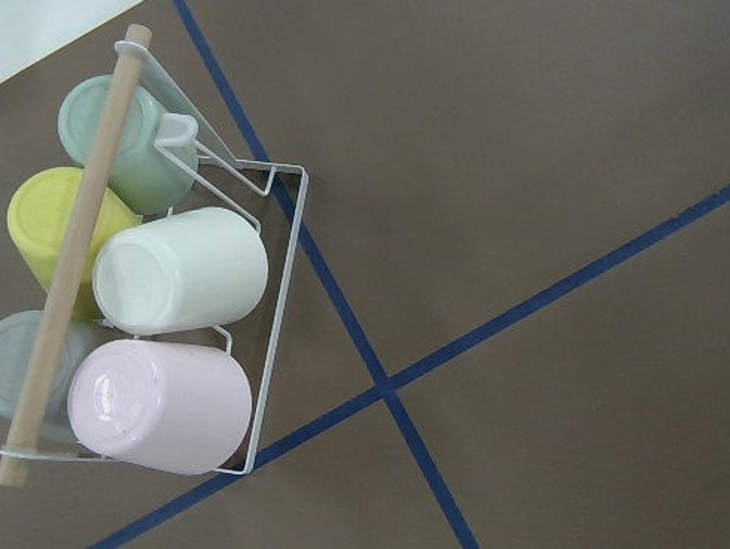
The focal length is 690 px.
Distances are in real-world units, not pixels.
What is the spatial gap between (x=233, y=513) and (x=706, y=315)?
0.350 meters

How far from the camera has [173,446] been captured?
0.363 meters

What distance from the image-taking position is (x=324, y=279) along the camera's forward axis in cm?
51.8

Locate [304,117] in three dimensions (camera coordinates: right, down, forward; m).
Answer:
(-0.049, -0.127, 0.554)

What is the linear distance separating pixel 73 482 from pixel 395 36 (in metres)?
0.423

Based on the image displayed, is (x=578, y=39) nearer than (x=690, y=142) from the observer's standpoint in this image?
No

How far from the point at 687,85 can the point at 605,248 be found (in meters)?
0.140

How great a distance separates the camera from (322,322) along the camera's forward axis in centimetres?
51.0

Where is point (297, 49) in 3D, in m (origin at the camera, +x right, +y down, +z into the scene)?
(-0.056, -0.186, 0.570)

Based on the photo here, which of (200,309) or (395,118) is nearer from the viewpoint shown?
(200,309)

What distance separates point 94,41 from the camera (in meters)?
0.606

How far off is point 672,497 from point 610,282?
0.469 feet

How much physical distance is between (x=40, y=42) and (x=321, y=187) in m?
0.422

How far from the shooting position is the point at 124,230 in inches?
15.59

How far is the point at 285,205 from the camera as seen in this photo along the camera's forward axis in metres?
0.538

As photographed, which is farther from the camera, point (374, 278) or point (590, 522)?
point (374, 278)

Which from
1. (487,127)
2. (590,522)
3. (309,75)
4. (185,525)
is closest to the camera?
(590,522)

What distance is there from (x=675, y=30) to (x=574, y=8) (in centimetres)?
7.7

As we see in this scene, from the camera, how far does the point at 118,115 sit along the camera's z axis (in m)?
0.380

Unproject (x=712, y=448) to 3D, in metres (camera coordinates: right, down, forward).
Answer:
(0.222, 0.111, 0.449)

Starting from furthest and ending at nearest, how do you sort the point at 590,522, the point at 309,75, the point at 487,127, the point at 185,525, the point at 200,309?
the point at 309,75, the point at 487,127, the point at 185,525, the point at 590,522, the point at 200,309

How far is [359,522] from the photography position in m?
0.472

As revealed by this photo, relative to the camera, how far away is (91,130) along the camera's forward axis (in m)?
0.392
